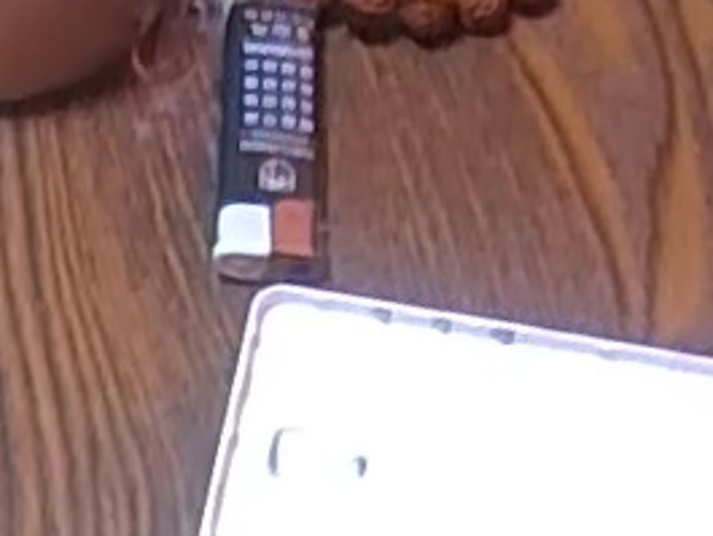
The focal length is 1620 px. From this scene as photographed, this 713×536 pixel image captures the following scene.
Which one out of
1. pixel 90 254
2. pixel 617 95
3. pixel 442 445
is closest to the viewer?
pixel 442 445

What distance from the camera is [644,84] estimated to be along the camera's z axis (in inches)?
15.59

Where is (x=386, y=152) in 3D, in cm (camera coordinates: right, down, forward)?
(0.7, -2.7, 37.7)

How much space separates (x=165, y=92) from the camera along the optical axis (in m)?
0.378

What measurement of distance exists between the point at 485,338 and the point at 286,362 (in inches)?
1.61

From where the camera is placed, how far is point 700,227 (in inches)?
14.58

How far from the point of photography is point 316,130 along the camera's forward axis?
37.1cm

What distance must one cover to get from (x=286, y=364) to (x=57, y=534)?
5.5cm

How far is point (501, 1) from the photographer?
40.5 centimetres

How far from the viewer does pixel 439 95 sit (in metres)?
0.390

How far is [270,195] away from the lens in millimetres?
353

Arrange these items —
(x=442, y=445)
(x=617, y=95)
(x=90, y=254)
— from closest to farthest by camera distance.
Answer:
(x=442, y=445) < (x=90, y=254) < (x=617, y=95)

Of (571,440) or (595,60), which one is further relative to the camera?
(595,60)

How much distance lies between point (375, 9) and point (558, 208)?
2.68 inches

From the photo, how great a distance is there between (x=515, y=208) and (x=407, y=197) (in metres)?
0.025

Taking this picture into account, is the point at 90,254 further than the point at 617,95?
No

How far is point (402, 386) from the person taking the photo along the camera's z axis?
323 millimetres

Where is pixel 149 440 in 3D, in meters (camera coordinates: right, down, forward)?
(-0.041, 0.034, 0.324)

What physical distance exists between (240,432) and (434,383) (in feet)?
0.133

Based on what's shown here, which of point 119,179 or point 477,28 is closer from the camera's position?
point 119,179

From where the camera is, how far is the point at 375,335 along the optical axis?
32.9cm

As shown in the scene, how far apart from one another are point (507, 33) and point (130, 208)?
0.356 ft

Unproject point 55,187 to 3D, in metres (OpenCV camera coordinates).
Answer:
(-0.068, -0.018, 0.362)
